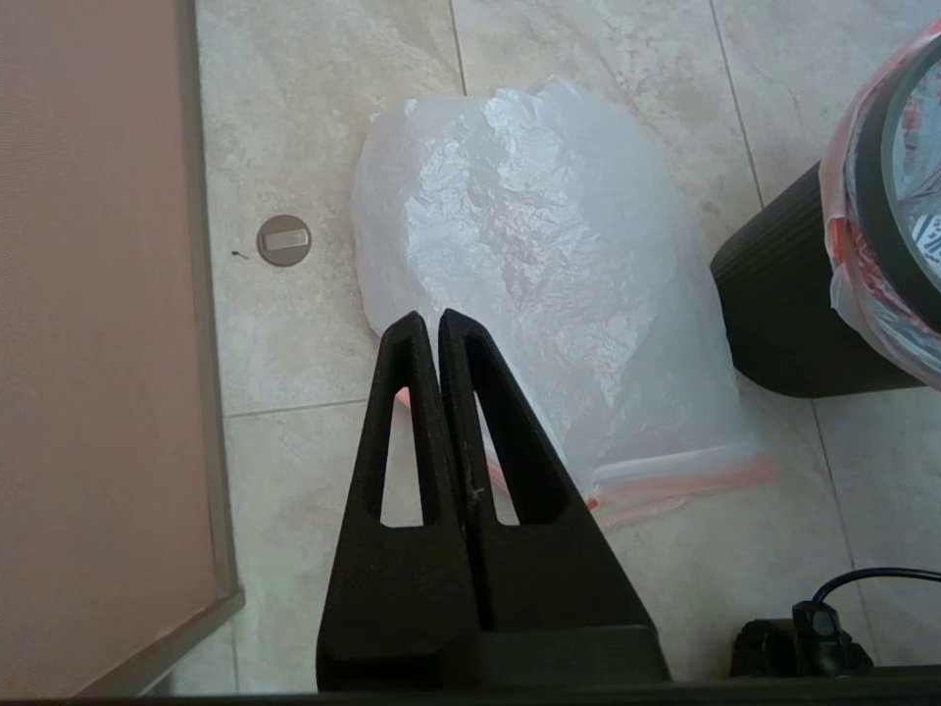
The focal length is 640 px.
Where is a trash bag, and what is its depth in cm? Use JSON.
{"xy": [525, 228], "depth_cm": 54.0}
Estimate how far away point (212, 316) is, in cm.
66.6
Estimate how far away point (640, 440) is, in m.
0.593
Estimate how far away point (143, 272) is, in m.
0.496
